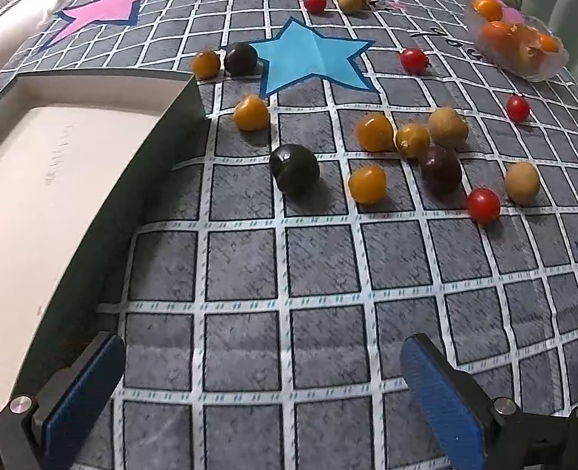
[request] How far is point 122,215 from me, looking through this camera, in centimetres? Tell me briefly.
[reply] The distance from the camera to point 122,215 is 16.2 cm.
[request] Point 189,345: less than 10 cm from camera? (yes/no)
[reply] no
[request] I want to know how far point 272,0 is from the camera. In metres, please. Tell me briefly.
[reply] In camera coordinates, point 272,0 has a depth of 0.350 m.
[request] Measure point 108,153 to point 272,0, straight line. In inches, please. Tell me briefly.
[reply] The vector from point 108,153 to point 272,0 has a length of 11.9 in.
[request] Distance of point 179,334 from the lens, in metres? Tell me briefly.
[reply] Along the camera's viewing axis, point 179,334 is 0.146 m out.
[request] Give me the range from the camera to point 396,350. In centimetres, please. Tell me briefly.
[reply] Point 396,350 is at a depth of 13.8 cm.
